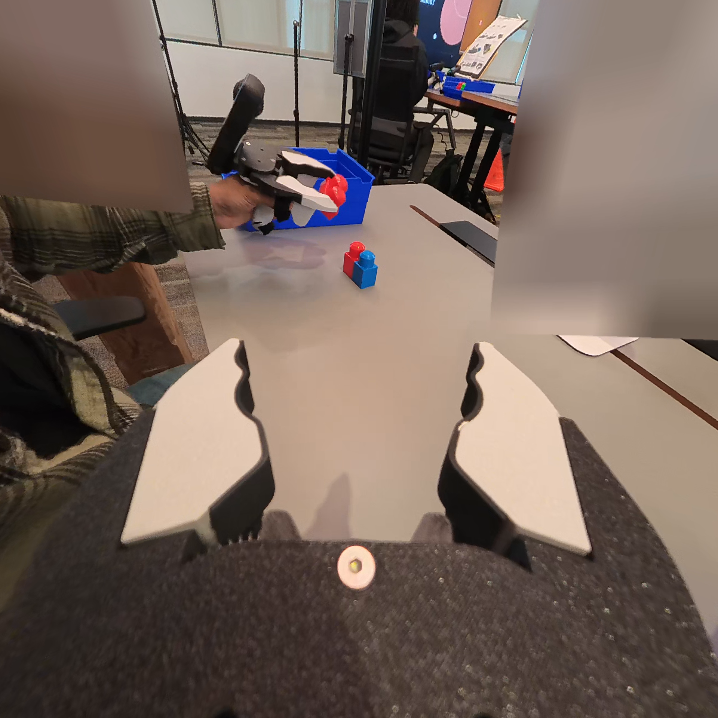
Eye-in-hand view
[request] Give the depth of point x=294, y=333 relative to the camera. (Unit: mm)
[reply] 439
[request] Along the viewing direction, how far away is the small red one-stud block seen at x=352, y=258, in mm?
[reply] 532
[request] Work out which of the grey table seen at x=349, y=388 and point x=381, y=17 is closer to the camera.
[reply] grey table seen at x=349, y=388
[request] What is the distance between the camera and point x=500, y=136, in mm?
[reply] 2244
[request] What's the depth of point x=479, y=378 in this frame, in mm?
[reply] 99
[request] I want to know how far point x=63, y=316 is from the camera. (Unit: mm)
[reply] 480
